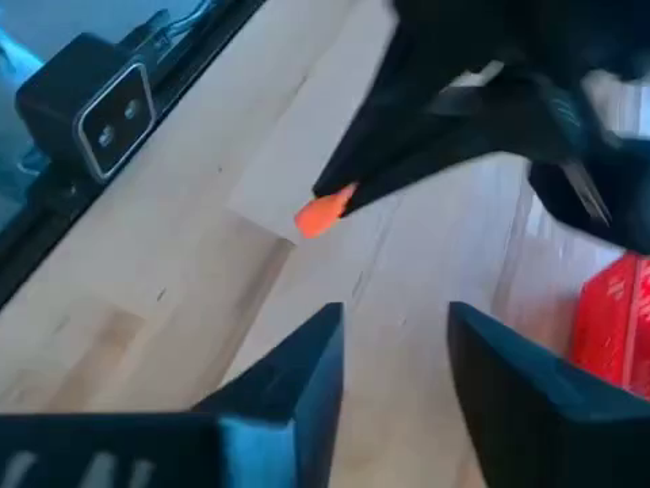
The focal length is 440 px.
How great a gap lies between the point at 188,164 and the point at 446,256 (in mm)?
154

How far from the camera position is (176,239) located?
22.0 centimetres

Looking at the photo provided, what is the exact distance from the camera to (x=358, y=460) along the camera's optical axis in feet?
0.67

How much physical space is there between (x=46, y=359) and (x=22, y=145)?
0.10 m

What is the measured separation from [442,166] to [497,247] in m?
0.14

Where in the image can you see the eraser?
(322, 212)

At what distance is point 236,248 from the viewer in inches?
8.91

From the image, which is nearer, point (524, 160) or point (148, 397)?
point (148, 397)

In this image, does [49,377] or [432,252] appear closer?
[49,377]

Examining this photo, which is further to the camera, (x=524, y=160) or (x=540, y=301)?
(x=524, y=160)

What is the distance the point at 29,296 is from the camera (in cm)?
19.5

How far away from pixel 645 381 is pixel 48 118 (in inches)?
13.63

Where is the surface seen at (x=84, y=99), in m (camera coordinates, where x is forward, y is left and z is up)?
(0.176, 0.092, 0.056)

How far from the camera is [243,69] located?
269 mm

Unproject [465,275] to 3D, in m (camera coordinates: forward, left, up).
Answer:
(0.256, -0.084, -0.019)

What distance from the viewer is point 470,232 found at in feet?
0.88

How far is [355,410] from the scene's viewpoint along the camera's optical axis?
0.693ft

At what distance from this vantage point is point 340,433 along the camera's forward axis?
8.09 inches
